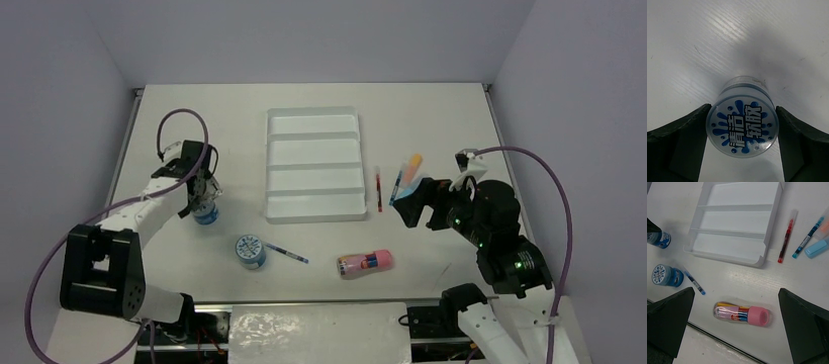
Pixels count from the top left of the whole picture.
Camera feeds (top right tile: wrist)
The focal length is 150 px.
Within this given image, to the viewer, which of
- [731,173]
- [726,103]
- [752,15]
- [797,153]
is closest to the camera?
[797,153]

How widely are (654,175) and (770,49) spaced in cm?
15.6

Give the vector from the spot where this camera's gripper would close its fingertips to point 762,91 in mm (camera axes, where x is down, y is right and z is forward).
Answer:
(-17, 21, 3)

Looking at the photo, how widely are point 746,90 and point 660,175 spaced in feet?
0.267

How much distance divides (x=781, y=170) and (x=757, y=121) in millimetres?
146

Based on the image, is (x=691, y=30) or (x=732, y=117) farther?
(x=691, y=30)

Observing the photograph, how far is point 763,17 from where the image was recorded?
0.165m

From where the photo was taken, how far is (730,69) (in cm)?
18.3

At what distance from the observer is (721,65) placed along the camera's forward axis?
0.600 ft

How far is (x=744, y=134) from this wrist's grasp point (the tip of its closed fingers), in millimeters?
29

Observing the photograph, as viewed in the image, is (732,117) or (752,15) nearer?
(732,117)

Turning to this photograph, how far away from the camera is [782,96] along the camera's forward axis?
0.189 meters

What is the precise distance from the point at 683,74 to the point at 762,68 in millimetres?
97

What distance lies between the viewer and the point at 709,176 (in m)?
0.232

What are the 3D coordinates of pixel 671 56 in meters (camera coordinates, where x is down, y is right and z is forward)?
(-0.041, -0.079, 0.183)

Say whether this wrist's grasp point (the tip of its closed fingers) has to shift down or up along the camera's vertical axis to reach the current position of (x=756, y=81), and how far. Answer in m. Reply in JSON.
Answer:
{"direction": "up", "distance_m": 0.030}

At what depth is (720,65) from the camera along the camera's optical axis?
183 millimetres

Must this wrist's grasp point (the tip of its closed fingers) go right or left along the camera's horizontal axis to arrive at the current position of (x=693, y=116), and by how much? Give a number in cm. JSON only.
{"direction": "left", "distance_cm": 3.8}

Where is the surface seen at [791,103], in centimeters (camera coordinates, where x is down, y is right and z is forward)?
(1.7, 7.1, 19.1)

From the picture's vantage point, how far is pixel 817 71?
17.7cm

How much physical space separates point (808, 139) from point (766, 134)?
65mm

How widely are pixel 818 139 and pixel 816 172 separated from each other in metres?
0.013

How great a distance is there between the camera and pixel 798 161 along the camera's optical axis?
76 millimetres

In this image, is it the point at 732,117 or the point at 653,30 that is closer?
the point at 732,117

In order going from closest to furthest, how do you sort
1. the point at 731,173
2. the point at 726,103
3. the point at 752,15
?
the point at 726,103 < the point at 752,15 < the point at 731,173

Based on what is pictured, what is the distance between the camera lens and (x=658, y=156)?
0.066 metres

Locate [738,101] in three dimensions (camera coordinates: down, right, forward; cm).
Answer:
(0.9, 0.1, 12.1)
